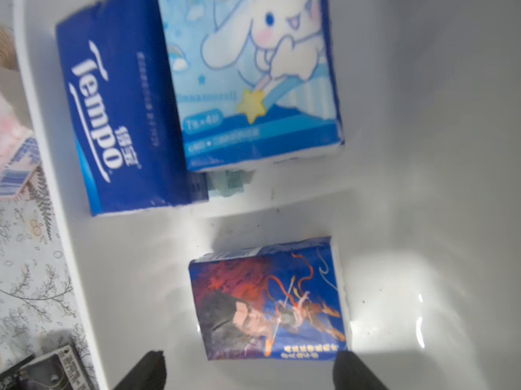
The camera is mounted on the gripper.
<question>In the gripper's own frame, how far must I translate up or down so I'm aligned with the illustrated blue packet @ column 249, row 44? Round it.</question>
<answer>up by 0.10 meters</answer>
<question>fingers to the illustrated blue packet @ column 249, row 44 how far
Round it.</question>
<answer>about 0.10 meters</answer>
